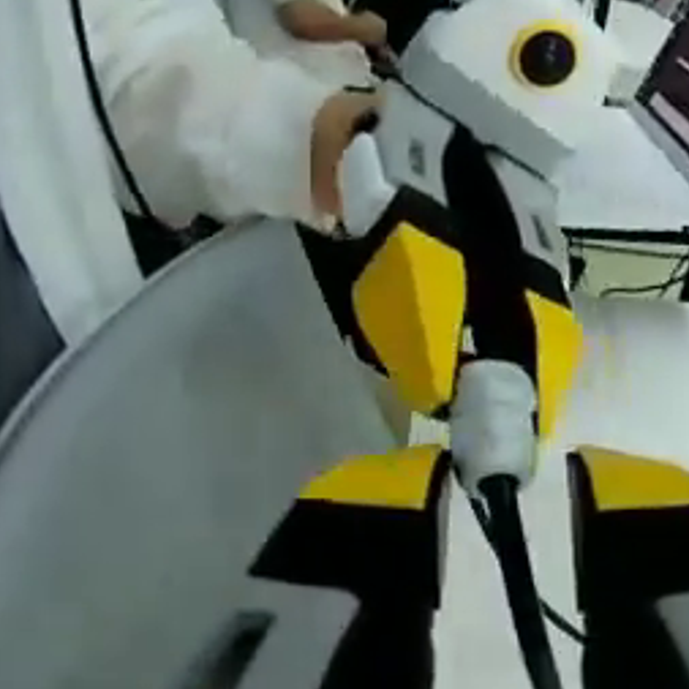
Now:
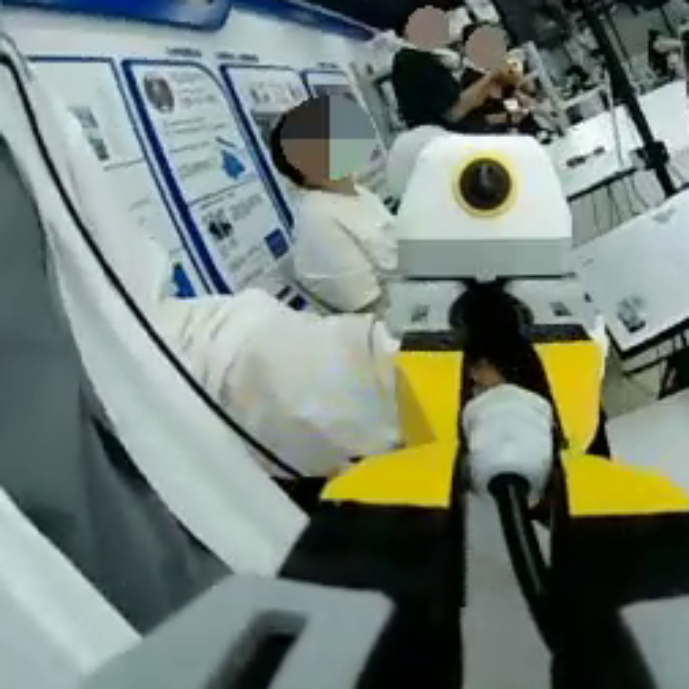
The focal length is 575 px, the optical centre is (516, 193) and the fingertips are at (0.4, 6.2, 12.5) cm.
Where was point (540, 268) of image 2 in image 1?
[531, 159]
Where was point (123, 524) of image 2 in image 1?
out of view
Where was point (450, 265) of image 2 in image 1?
[455, 104]
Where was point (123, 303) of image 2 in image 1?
out of view
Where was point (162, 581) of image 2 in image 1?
out of view
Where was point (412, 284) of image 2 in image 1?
[410, 101]
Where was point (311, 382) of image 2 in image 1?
[226, 124]
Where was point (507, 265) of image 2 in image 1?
[505, 136]
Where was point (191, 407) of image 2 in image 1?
[73, 94]
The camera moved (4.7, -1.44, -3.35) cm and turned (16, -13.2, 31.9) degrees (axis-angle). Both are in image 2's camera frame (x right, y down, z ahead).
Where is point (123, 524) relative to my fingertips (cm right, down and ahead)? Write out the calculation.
Match in image 1: out of view, so can't triangulate
Depth by eye ≈ 18.3 cm
Right of the camera ≈ -17.8 cm
Down from the camera ≈ 15.1 cm
Offset = (right, down, depth) − fingertips = (-17.8, 15.1, 18.3) − (0.4, 6.2, 12.5) = (-18.2, 8.9, 5.8) cm
Between the fingers? no
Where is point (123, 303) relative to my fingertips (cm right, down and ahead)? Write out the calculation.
Match in image 1: out of view, so can't triangulate
Depth by eye ≈ 26.1 cm
Right of the camera ≈ -21.8 cm
Down from the camera ≈ 6.1 cm
Offset = (right, down, depth) − fingertips = (-21.8, 6.1, 26.1) − (0.4, 6.2, 12.5) = (-22.2, -0.1, 13.6) cm
Between the fingers? no
